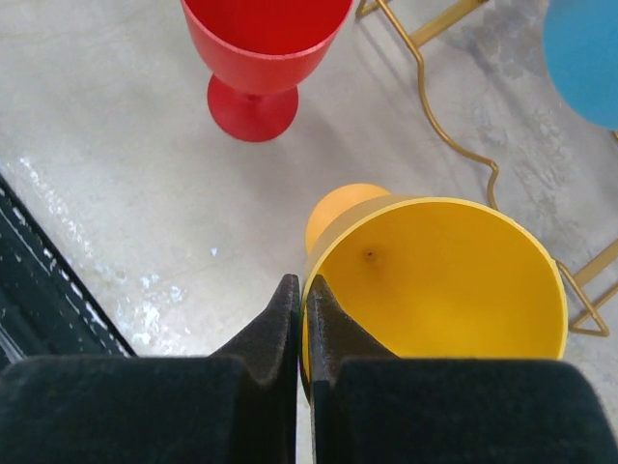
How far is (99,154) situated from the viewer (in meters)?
0.328

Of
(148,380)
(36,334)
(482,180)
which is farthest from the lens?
(482,180)

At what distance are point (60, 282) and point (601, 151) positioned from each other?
48.6 centimetres

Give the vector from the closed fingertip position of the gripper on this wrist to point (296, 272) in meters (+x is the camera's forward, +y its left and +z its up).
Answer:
(0.200, 0.008, -0.016)

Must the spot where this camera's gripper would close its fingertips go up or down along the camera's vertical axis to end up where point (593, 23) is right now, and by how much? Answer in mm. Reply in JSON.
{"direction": "up", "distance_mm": 101}

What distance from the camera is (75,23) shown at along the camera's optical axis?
328 millimetres

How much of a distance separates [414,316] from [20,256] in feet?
0.980

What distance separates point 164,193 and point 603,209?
0.397 metres

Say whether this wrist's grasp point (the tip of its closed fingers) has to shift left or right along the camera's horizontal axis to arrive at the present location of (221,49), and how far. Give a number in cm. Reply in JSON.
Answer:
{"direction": "left", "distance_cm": 3.6}

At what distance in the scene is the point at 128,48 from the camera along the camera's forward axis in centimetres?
33.3

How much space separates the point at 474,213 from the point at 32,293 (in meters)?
0.325

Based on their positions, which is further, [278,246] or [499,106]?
[499,106]

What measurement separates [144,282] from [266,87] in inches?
7.62

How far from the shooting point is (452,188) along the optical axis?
370 mm

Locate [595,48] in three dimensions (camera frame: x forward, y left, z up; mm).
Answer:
(169, -116, 74)

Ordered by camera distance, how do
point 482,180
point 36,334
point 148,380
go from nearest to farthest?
point 148,380
point 36,334
point 482,180

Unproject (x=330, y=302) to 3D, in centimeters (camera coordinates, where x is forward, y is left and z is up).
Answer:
(11.4, -0.6, -1.9)

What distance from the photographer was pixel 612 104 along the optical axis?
0.181m

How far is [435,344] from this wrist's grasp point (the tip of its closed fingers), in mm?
62

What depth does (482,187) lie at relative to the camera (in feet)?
1.227

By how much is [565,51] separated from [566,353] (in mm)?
305

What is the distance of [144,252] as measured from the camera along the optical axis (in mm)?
331

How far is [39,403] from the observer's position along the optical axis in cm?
3.1

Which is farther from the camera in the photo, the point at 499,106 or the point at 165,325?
the point at 499,106

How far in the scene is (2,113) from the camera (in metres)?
0.319

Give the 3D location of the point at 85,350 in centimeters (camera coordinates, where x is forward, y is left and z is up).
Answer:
(31.9, 17.3, -9.1)

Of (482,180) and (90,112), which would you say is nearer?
(90,112)
